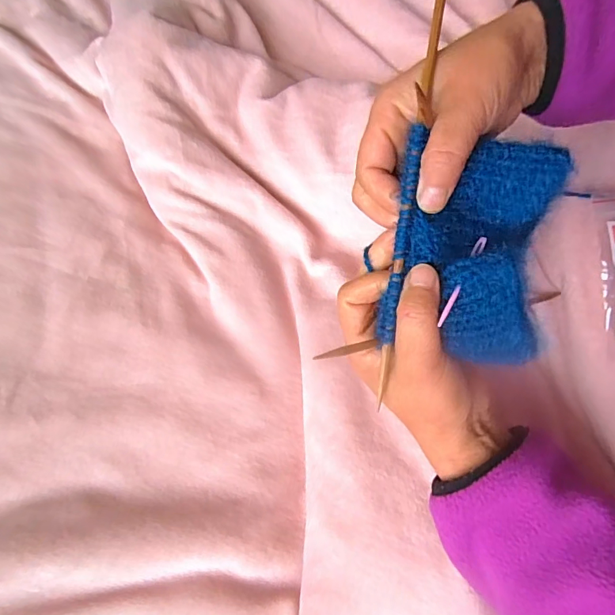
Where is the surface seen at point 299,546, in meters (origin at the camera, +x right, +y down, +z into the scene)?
(-0.007, 0.198, 0.359)

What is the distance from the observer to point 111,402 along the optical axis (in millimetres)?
423

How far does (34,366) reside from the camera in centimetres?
43.8

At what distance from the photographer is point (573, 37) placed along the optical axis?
0.735ft

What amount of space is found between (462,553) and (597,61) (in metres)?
0.282

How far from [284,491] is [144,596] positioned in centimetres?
13.5

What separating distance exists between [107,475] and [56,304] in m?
0.193

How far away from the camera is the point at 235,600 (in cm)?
33.8

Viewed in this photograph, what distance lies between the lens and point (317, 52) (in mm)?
581

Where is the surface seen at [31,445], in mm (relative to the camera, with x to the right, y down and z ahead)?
(-259, 130, 407)

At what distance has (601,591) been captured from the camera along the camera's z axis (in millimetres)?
216

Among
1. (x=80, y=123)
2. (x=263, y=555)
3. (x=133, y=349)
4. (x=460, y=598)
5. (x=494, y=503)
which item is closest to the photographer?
(x=494, y=503)

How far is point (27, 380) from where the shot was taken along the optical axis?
431 mm

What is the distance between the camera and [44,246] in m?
0.489

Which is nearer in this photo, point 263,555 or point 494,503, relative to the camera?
point 494,503

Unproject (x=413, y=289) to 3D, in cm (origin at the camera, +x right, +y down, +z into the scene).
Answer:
(5.6, -1.0, 22.8)

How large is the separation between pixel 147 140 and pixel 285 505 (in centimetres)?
40.3

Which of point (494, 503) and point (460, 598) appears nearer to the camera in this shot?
point (494, 503)

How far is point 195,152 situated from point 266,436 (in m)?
0.311

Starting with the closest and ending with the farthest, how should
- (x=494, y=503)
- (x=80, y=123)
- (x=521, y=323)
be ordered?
1. (x=521, y=323)
2. (x=494, y=503)
3. (x=80, y=123)

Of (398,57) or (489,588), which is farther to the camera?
(398,57)

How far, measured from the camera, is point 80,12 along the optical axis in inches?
24.03

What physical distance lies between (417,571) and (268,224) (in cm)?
34.8
